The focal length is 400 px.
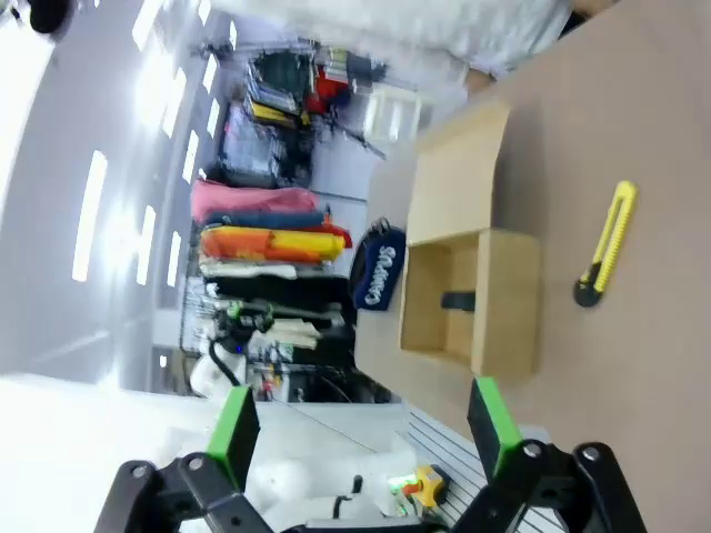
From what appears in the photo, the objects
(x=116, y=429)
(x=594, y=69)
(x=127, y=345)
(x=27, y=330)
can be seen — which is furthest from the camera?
(x=127, y=345)

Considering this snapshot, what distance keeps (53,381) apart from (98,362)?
190.3 centimetres

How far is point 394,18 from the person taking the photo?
60.5 cm

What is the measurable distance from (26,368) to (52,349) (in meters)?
0.46

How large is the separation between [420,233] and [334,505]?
689 mm

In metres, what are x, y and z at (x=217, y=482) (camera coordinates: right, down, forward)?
(-0.035, 0.053, 0.089)

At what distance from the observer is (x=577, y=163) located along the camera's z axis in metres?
0.43

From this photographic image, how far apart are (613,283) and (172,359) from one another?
21.799 feet

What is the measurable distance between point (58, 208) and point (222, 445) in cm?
312.1

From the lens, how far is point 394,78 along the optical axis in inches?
135.08

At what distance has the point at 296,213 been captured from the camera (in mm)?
2079

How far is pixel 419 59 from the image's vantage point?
708 millimetres

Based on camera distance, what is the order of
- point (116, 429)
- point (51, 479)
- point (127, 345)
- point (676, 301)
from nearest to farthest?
point (676, 301)
point (51, 479)
point (116, 429)
point (127, 345)

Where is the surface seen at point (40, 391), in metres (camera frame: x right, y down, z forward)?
(-1.694, 0.620, 1.621)

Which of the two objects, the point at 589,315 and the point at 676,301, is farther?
the point at 589,315

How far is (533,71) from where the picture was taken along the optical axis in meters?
0.51

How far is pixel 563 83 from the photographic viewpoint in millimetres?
446

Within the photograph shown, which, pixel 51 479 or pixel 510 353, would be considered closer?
pixel 510 353

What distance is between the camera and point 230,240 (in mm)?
2003

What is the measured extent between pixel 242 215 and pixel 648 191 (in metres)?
1.92

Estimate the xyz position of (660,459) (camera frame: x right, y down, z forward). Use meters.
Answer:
(0.291, 0.176, 0.276)

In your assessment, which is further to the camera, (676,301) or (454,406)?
(454,406)

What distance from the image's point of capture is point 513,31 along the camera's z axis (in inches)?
23.49
